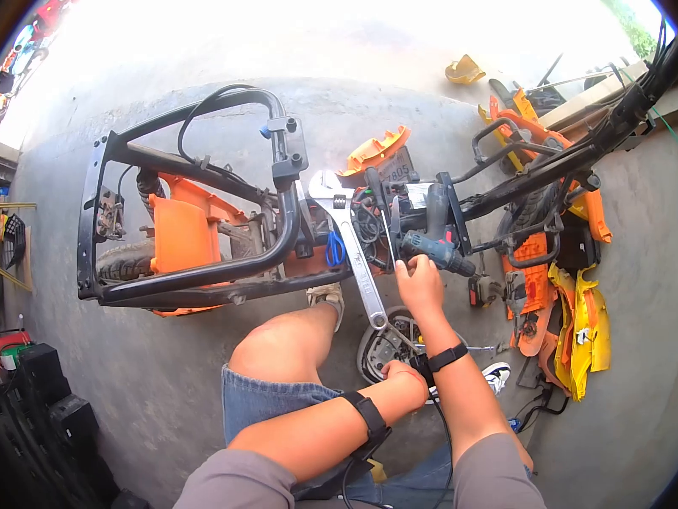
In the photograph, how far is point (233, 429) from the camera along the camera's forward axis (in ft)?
0.893

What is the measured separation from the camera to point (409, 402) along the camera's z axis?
297 mm

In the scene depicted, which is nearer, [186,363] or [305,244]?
[305,244]

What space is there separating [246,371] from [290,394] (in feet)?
0.194

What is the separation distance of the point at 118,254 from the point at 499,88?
1.991m

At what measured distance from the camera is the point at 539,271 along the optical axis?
900 mm

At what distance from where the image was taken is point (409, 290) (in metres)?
0.466

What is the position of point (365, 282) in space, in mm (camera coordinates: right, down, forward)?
(54, 57, 525)

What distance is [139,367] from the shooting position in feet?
2.289

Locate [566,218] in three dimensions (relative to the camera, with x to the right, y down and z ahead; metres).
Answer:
(0.893, -0.142, 0.732)

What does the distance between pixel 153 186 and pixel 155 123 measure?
5.48 inches

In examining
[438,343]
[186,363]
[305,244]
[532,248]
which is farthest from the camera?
[532,248]

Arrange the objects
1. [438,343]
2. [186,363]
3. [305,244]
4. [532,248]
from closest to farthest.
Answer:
[438,343] < [305,244] < [186,363] < [532,248]

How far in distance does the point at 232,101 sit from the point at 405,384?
42.5 cm

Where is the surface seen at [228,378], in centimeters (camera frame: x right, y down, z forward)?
(-13.9, 15.4, 28.0)

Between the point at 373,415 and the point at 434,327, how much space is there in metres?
0.201

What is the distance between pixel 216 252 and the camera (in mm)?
532

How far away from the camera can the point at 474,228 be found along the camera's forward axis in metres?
0.898

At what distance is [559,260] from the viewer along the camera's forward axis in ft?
2.700

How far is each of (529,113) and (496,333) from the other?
105.9cm

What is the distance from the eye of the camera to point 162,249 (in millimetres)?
326
